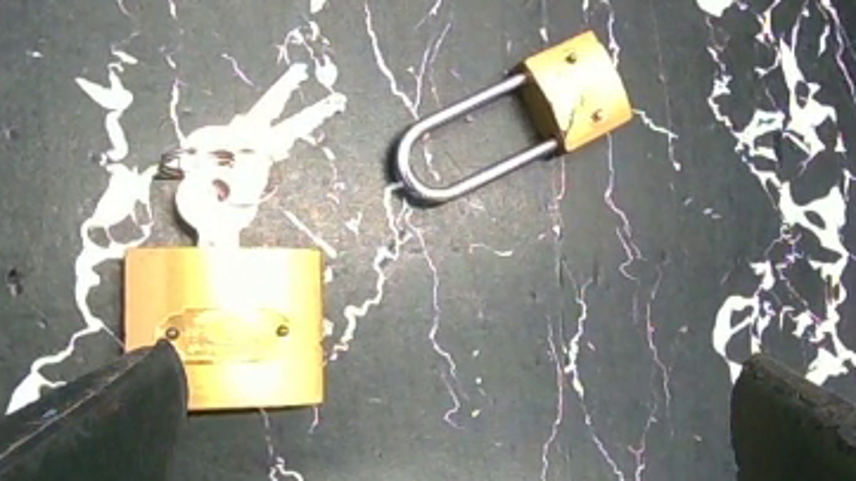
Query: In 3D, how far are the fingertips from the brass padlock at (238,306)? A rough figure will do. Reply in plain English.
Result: The Euclidean distance from the gripper fingertips to the brass padlock at (238,306) is 9 cm.
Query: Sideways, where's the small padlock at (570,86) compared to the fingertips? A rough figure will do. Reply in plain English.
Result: Compared with the fingertips, the small padlock at (570,86) sits off to the side by 3 cm to the right.
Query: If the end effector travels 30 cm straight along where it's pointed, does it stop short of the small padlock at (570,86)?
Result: No.
